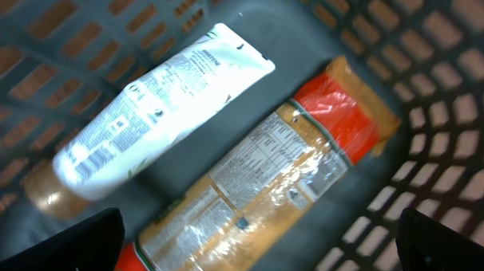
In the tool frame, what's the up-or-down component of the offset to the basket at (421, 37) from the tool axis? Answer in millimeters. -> 51mm up
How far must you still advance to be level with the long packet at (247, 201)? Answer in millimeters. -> 100mm
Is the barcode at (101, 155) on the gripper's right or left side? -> Left
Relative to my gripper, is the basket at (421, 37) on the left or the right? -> Right
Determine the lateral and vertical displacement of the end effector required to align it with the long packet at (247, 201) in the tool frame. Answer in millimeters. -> 7mm to the left, 76mm down
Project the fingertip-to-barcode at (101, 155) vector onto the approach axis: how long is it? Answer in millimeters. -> 92mm
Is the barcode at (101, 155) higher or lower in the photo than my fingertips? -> Higher
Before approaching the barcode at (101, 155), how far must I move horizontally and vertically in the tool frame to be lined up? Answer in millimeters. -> 114mm to the left, 27mm down
